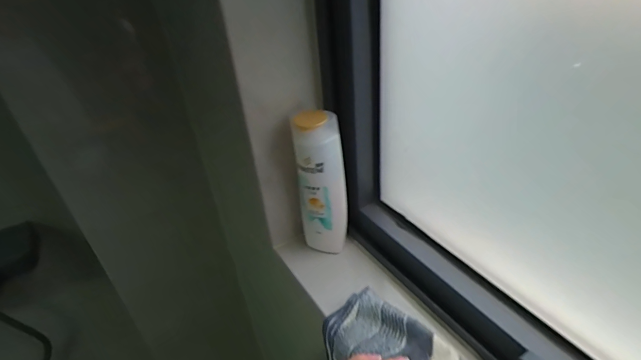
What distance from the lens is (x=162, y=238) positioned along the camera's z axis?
1.05 m

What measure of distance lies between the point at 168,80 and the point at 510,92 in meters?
0.51

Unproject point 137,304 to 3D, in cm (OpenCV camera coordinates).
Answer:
(-54.3, 37.1, 111.8)

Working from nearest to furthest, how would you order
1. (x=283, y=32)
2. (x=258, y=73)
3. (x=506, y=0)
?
1. (x=506, y=0)
2. (x=283, y=32)
3. (x=258, y=73)

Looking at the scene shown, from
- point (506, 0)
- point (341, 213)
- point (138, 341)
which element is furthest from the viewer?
point (138, 341)

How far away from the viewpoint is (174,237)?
3.476ft

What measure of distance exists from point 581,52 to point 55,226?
1096 millimetres

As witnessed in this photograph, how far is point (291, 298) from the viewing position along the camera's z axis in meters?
1.26

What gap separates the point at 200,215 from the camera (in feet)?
3.42

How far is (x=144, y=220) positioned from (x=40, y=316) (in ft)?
1.35

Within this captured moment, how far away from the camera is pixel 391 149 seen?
49.7cm

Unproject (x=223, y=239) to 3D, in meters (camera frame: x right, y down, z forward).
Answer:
(-0.289, 0.179, 1.122)

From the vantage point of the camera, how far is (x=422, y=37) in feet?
1.40

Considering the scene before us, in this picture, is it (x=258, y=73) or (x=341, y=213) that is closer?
(x=341, y=213)

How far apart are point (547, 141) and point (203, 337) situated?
1.14 meters

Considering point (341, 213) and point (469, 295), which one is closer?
point (469, 295)

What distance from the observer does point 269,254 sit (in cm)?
120.2

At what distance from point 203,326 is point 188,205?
45.2 cm

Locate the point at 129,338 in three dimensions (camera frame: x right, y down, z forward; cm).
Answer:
(-58.0, 48.1, 114.2)

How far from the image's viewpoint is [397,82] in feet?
1.49

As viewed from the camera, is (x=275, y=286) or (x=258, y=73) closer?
(x=258, y=73)

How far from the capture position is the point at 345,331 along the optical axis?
443 mm

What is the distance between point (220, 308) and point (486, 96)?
1.05 meters
